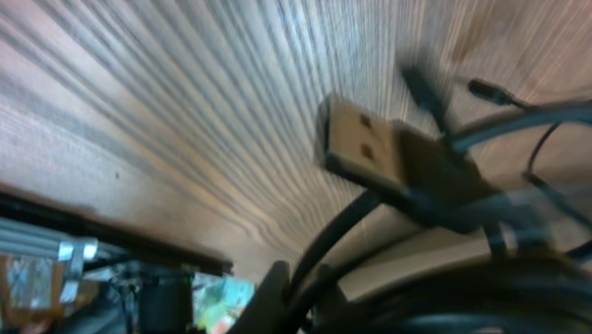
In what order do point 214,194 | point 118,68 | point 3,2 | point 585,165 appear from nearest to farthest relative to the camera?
point 3,2, point 118,68, point 214,194, point 585,165

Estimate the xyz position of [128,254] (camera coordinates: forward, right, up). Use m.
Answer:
(0.320, -0.162, -0.084)

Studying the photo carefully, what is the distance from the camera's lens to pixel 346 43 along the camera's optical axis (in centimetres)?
15.5

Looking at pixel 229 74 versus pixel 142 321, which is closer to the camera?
pixel 229 74

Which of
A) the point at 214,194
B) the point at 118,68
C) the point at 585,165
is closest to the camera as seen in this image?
the point at 118,68

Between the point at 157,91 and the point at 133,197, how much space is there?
0.423ft

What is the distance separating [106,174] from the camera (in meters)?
0.221

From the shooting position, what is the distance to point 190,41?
13.8cm

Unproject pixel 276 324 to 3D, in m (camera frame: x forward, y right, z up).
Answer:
(0.063, -0.004, -0.030)

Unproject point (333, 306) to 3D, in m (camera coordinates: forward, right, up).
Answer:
(0.067, 0.008, -0.028)

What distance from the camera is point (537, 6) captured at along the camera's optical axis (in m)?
0.154

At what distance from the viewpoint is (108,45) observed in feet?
0.437

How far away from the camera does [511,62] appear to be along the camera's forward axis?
19.0 centimetres

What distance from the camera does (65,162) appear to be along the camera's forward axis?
20.1 cm

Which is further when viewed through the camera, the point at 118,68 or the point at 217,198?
the point at 217,198

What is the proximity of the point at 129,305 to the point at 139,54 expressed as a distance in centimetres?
33.6

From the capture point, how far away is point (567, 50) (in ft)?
0.622

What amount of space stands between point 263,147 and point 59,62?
0.401 feet

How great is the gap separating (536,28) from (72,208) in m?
0.331

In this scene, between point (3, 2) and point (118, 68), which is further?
point (118, 68)

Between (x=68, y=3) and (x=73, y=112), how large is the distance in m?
0.064

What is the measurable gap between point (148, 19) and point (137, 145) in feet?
0.305

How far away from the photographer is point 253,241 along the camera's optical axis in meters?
0.436
